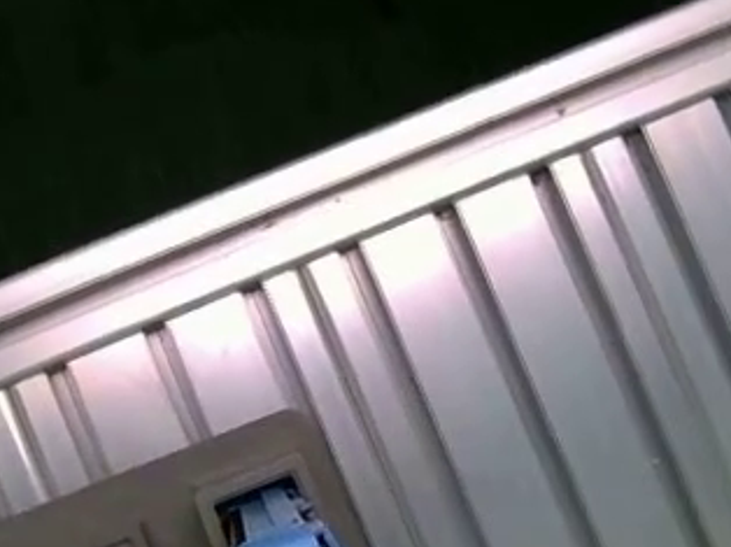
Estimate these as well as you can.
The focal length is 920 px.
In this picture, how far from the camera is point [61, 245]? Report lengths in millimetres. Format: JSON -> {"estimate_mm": 1119}
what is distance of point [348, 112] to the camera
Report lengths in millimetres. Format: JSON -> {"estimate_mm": 1188}
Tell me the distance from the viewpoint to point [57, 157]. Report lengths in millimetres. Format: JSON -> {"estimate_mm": 1133}
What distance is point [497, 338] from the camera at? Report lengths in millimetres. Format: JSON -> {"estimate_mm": 360}
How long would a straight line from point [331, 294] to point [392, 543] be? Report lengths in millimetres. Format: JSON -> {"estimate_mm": 96}
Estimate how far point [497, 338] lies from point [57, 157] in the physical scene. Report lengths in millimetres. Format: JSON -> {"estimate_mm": 904}
